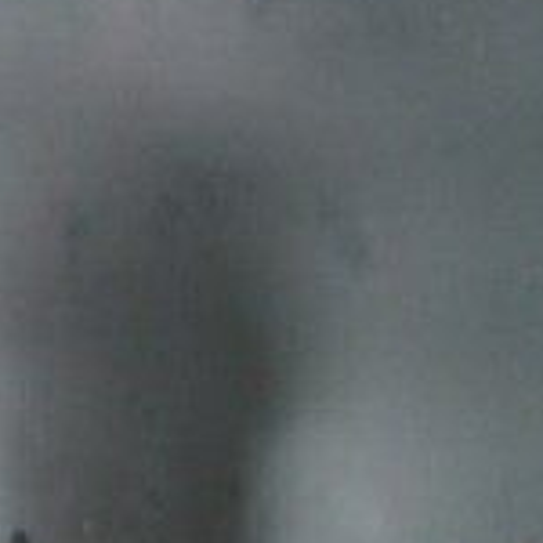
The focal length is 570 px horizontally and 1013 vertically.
[request] Give the depth of the spot at pixel column 59, row 139 relative to the camera. Use mm.
[reply] 127 mm
[request] How far does the spot at pixel column 439, row 186 lie from the point of view of this shot (mm)?
[reply] 141 mm
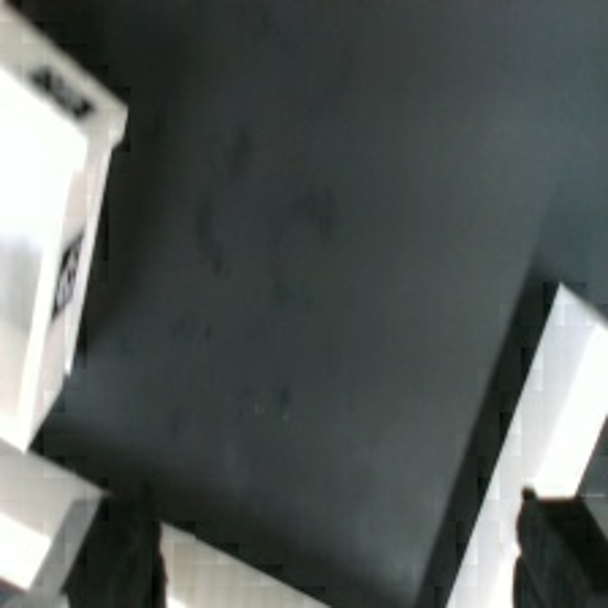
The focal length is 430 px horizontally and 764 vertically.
[request] Give the depth of the spot at pixel column 77, row 245 relative to the camera. Use mm.
[reply] 191 mm
[request] How far does the spot at pixel column 362, row 115 lie from the point of view of this shot (mm)?
[reply] 204 mm
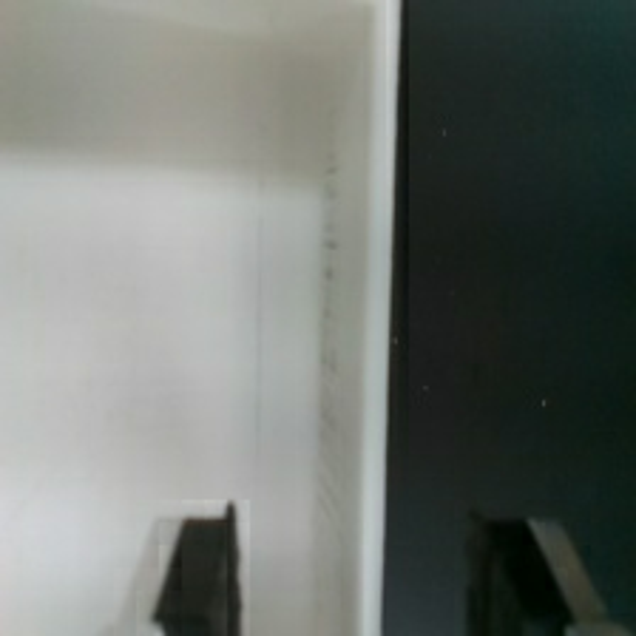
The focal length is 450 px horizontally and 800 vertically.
[request] Give the depth of the spot at pixel column 95, row 132 relative to the camera. Use mm.
[reply] 166 mm
[request] How far does the spot at pixel column 489, row 231 lie from the point of view of this shot (mm)?
[reply] 227 mm
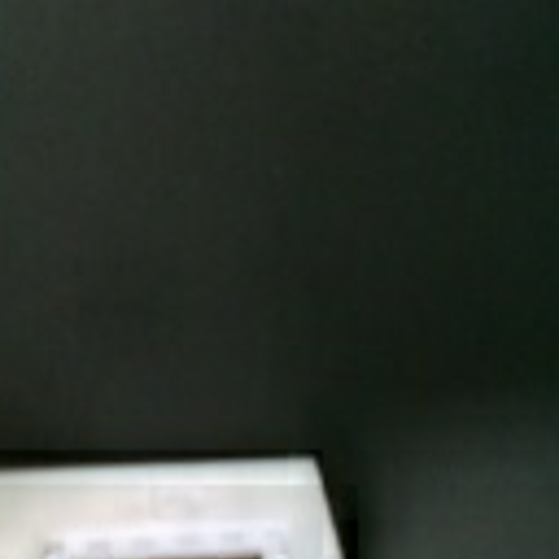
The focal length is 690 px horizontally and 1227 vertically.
[request] Give the depth of the spot at pixel column 521, row 351 relative to the camera. Use mm.
[reply] 90 mm
[request] How far does the spot at pixel column 216, row 347 lie from the point of view of this shot (mm)?
[reply] 87 mm
